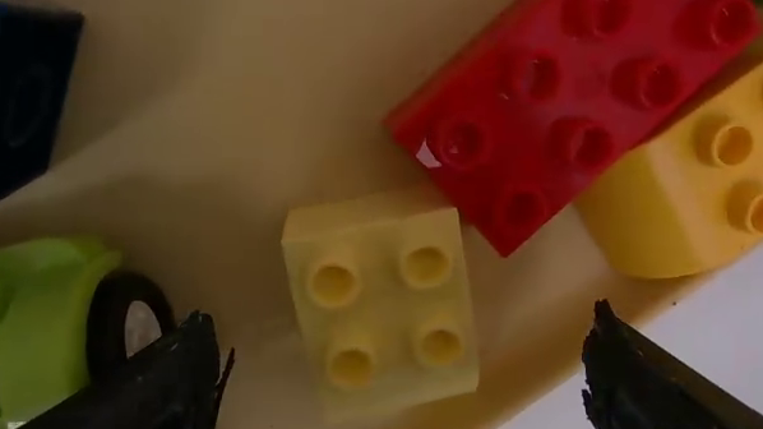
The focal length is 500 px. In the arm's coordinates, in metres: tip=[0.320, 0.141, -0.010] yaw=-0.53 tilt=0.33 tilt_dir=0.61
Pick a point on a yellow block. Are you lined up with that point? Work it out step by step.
Yellow block: pixel (375, 263)
Where the gripper would land: (398, 343)
Offset right in the image ~ -0.004 m
Offset up in the image ~ 0.017 m
Image right, in the arm's axes = (cos(yaw), sin(yaw)) = (cos(-0.53), sin(-0.53)) = (0.863, -0.506)
Image up, in the arm's axes = (-sin(yaw), cos(yaw)) = (0.506, 0.863)
Move = offset right * image right + offset up * image up = -0.004 * (0.863, -0.506) + 0.017 * (0.506, 0.863) = (0.005, 0.017) m
Target = tip + move = (0.320, 0.141) + (0.005, 0.017) = (0.325, 0.158) m
Distance to move = sqrt(0.005**2 + 0.017**2) = 0.018 m
Lined up (within 0.02 m)? 0.018 < 0.02, so yes
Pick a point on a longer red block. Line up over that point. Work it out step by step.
Longer red block: pixel (638, 17)
Where the gripper would land: (398, 343)
Offset right in the image ~ 0.042 m
Offset up in the image ~ 0.061 m
Image right, in the arm's axes = (cos(yaw), sin(yaw)) = (cos(-0.53), sin(-0.53)) = (0.863, -0.506)
Image up, in the arm's axes = (-sin(yaw), cos(yaw)) = (0.506, 0.863)
Move = offset right * image right + offset up * image up = 0.042 * (0.863, -0.506) + 0.061 * (0.506, 0.863) = (0.067, 0.031) m
Target = tip + move = (0.320, 0.141) + (0.067, 0.031) = (0.387, 0.172) m
Distance to move = sqrt(0.067**2 + 0.031**2) = 0.074 m
Already lined up (within 0.02 m)? 0.074 >= 0.02, so no
